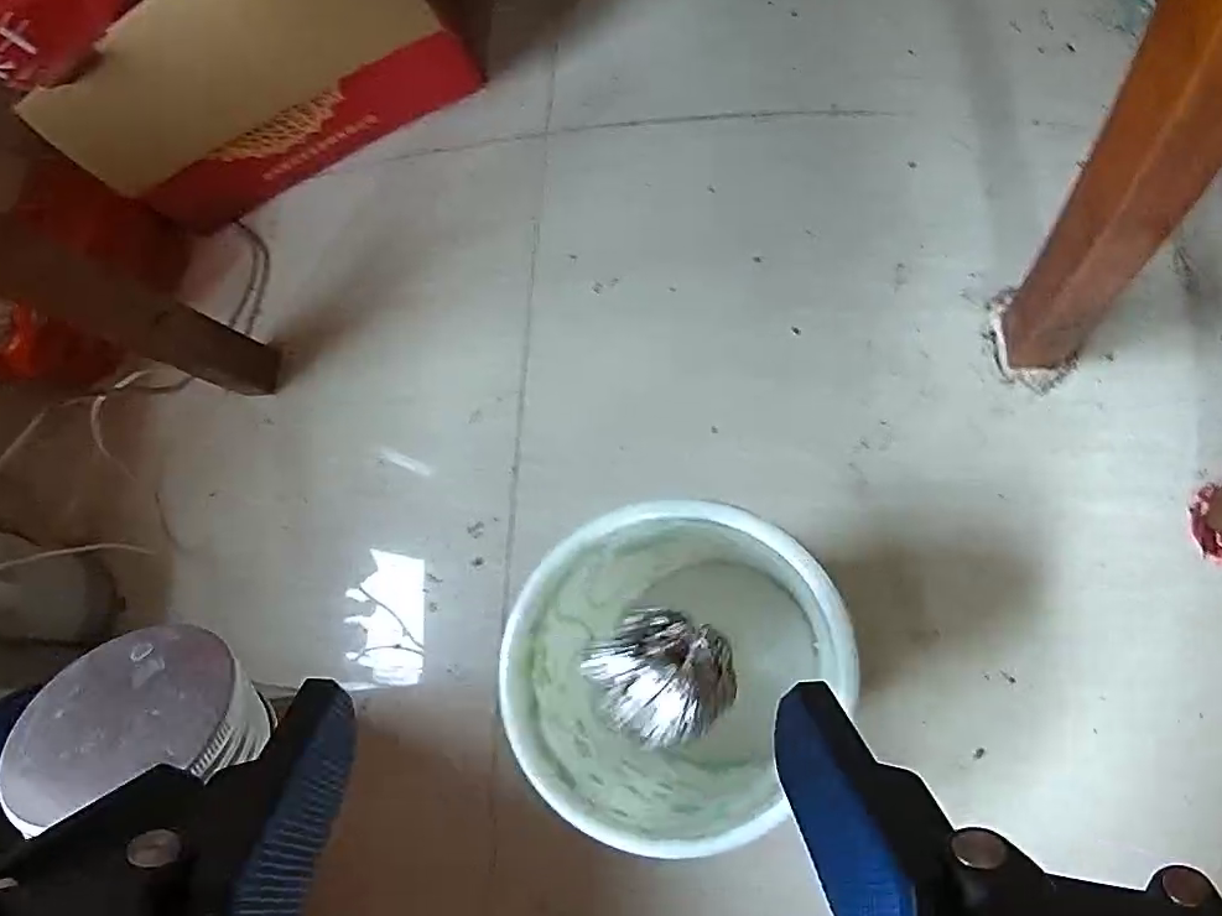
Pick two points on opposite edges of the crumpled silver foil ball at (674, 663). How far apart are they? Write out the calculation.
Physical span ≈ 8.7 cm
Opposite edges: (613, 723), (713, 627)
Span in pixels = sqrt((713 - 613)^2 + (723 - 627)^2) = 139 px
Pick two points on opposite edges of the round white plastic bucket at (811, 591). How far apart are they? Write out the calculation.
Physical span ≈ 18.9 cm
Opposite edges: (578, 831), (764, 520)
Span in pixels = sqrt((764 - 578)^2 + (831 - 520)^2) = 362 px
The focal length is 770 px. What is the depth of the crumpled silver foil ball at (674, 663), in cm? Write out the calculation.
Distance from the camera = focal length * physical span / span in pixels = 770 * 8.7 / 139 = 48.2 cm
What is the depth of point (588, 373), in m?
0.603
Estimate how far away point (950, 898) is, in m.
0.071
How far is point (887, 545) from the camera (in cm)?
51.2
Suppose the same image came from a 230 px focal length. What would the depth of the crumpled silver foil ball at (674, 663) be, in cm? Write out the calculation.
Distance from the camera = focal length * physical span / span in pixels = 230 * 8.7 / 139 = 14.4 cm
